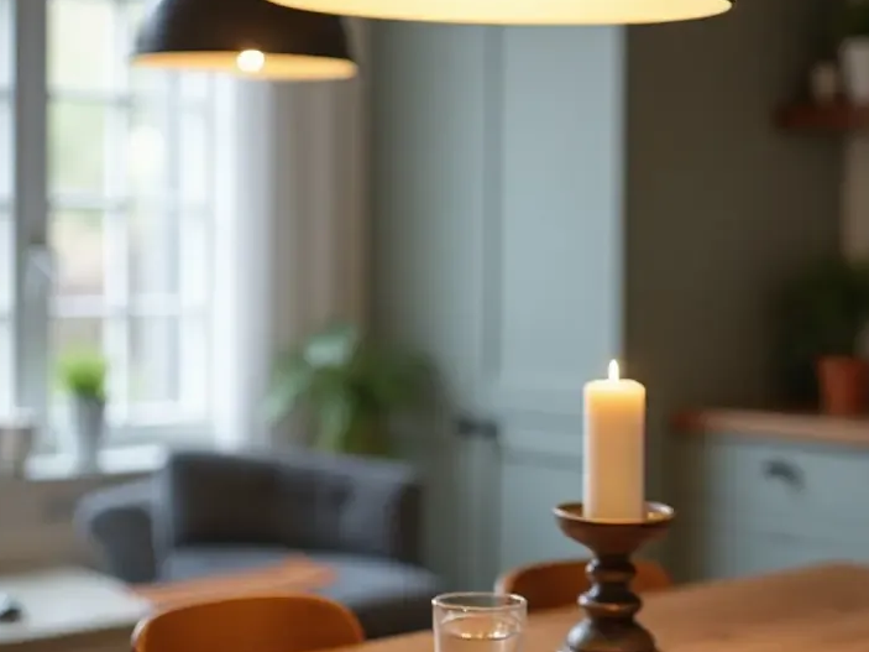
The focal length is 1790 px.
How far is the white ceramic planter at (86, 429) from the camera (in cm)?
448.0
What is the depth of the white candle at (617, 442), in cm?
199.7
